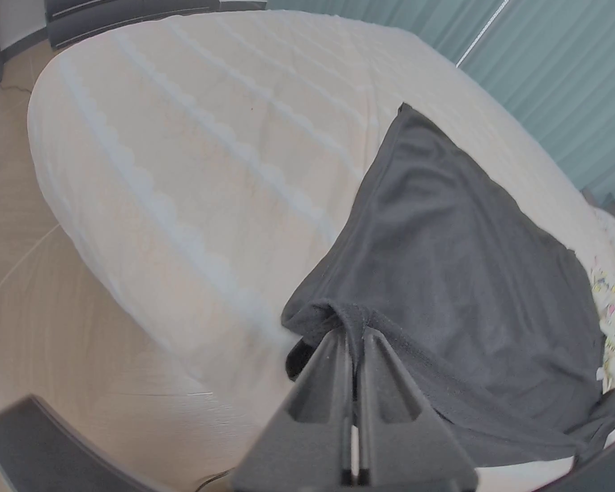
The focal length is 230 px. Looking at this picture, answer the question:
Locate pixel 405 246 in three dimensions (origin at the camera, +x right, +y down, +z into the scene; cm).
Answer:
(7.8, 0.1, 17.6)

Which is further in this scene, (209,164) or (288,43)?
(288,43)

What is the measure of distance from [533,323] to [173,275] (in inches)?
13.39

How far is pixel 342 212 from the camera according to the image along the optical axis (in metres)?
0.183

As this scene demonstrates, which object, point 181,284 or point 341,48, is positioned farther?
point 341,48

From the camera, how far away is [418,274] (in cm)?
16.9

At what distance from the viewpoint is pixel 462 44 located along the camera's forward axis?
0.883 meters

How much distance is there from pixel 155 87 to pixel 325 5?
196.9cm

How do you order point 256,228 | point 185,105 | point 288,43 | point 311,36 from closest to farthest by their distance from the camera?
point 256,228
point 185,105
point 288,43
point 311,36

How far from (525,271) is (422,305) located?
7.75 inches

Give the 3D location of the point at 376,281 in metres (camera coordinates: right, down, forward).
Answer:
(0.046, 0.025, 0.154)

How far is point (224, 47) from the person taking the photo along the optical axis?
241mm

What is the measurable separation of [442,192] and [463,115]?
14.55 inches

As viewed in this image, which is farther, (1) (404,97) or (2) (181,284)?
(1) (404,97)

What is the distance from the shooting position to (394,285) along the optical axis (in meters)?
0.157

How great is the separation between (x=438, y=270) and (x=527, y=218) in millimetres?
274

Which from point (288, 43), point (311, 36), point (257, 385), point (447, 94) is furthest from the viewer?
point (447, 94)

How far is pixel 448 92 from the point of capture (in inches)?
18.12

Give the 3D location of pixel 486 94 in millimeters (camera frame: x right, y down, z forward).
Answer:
(818, -698, 732)

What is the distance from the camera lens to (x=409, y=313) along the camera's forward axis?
0.150m

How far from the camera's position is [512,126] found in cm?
61.9

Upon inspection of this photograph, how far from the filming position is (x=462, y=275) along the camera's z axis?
0.593 feet

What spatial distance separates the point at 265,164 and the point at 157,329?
0.139 metres
